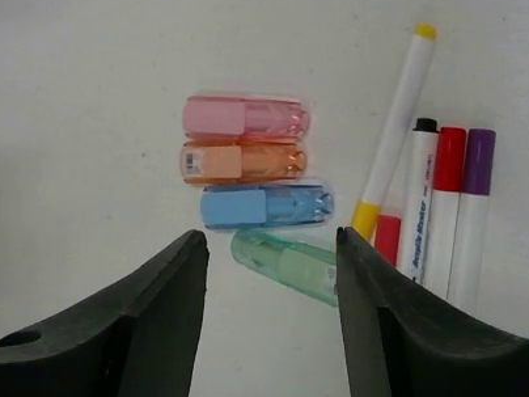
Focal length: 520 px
Question: If the camera turned toward the purple-capped marker located at 472,224 and badly overshot, from which edge of the view would the purple-capped marker located at 472,224 leave, left or right?
Answer: left

Question: To approach the purple-capped marker located at 472,224 from its side facing away from the gripper, should you come in from the left or right, in the camera's view?
Answer: right

